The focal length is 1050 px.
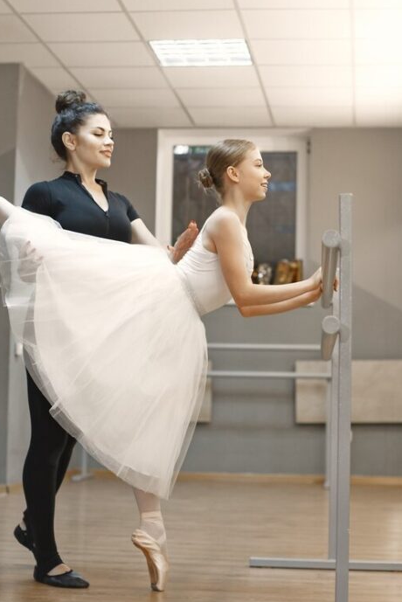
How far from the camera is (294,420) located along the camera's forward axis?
7.40 metres

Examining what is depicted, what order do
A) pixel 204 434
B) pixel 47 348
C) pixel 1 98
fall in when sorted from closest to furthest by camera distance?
pixel 47 348 → pixel 1 98 → pixel 204 434

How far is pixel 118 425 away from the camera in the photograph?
9.03 ft

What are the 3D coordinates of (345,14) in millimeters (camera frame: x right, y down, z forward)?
(729, -1444, 5272)

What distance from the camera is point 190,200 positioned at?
7.89m

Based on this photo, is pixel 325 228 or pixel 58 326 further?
pixel 325 228

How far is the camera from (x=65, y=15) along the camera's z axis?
5435mm

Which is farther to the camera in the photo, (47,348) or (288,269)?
(288,269)

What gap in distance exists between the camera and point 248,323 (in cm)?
755

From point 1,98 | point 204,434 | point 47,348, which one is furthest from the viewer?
point 204,434

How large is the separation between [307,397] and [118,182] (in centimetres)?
212

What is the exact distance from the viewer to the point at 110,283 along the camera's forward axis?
286 cm

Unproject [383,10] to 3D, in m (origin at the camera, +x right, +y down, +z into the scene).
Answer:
(0.90, -1.44, 5.18)

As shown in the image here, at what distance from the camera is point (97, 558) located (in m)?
3.65

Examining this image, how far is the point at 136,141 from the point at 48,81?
1.25 meters

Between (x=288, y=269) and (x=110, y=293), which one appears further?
(x=288, y=269)

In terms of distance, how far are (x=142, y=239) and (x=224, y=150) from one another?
0.56 metres

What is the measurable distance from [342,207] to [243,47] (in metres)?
3.84

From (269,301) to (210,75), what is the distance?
4076mm

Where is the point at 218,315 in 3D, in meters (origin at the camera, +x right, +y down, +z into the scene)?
(0.13, 0.11, 7.58)

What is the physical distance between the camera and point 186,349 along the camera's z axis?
2.88 meters

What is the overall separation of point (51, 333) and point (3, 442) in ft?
11.4

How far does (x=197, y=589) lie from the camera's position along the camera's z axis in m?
3.10
